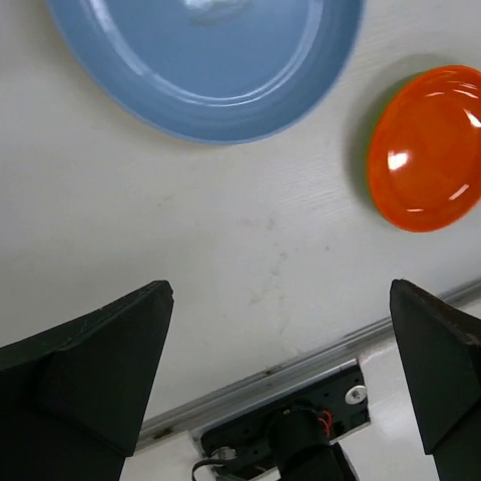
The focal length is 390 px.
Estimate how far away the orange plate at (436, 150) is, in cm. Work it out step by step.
Physical span ~ 14.9 cm
Opposite edges: (397, 226), (475, 70)
Span in the image = sqrt((475 - 397)**2 + (226 - 70)**2) = 174 px
Distance = focal length * physical span / span in the image = 390 * 14.9 / 174 = 33.4 cm
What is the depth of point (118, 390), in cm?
10.5
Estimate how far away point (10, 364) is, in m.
0.072
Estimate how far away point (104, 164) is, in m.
0.286
